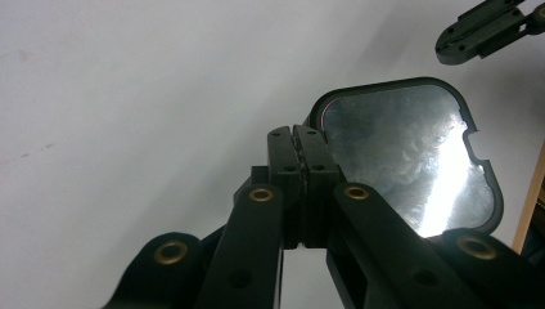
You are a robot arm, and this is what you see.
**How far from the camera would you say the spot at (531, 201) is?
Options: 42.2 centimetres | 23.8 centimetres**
23.8 centimetres

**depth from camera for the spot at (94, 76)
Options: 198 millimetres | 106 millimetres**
198 millimetres

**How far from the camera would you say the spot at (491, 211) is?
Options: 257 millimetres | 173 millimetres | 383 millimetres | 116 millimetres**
116 millimetres

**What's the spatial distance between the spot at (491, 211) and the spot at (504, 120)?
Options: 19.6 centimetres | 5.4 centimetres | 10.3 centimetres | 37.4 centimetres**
19.6 centimetres

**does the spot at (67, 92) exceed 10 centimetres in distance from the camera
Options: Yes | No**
Yes

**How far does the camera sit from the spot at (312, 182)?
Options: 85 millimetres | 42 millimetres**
85 millimetres

